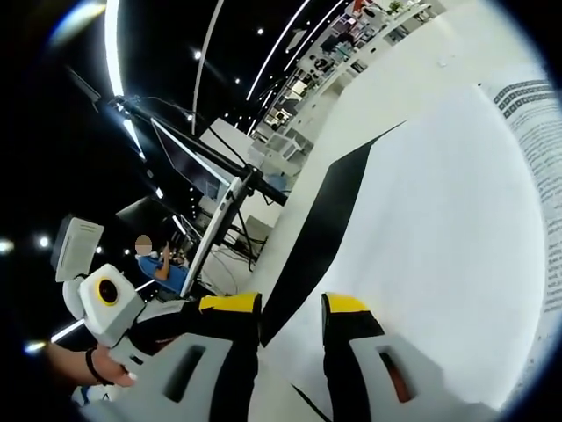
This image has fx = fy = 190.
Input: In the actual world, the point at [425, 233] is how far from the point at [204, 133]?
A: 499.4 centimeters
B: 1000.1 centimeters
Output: A
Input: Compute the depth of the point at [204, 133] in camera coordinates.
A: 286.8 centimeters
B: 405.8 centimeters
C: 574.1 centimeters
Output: B
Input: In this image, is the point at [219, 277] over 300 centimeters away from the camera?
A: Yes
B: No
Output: B
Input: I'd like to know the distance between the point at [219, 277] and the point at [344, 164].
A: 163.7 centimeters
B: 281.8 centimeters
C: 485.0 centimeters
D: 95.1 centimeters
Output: A
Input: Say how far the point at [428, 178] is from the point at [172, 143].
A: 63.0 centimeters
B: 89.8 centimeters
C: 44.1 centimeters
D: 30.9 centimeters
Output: C
